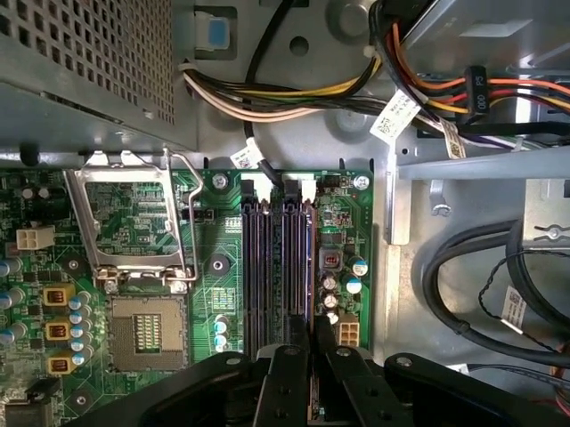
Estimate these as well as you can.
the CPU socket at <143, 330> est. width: 4cm
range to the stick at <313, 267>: 17cm
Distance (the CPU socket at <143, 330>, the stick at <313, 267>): 10cm
